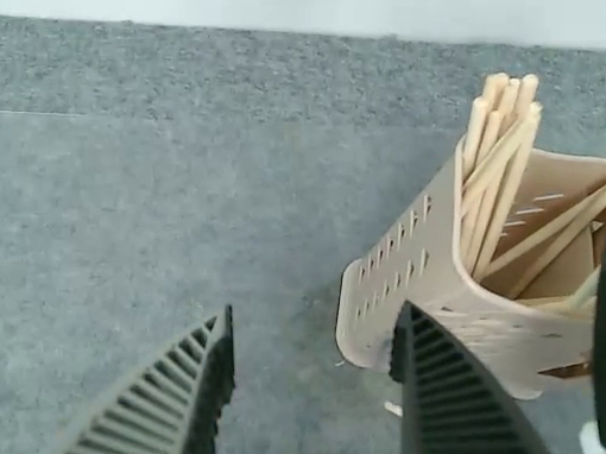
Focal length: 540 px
So how far away from us is the basket near (x=421, y=258) in this picture?
1: 5.2 cm
2: 11.2 cm
3: 24.0 cm
Answer: 3: 24.0 cm
Quick check: how far is the spot at (x=410, y=74) from the basket near (x=421, y=258)?
1: 50.8 cm
2: 26.0 cm
Answer: 2: 26.0 cm
is the spot at (x=550, y=96) nearer to camera compared to the spot at (x=366, y=248)
1: Yes
2: No
Answer: 2: No
Tell me how far into the scene the spot at (x=410, y=74) sits, measured from the camera.
1: 312.9 cm
2: 45.5 cm
3: 164.6 cm
4: 86.6 cm
Answer: 2: 45.5 cm
How far from the camera would you say the spot at (x=219, y=191) is?
1: 75.3 cm
2: 37.1 cm
Answer: 2: 37.1 cm
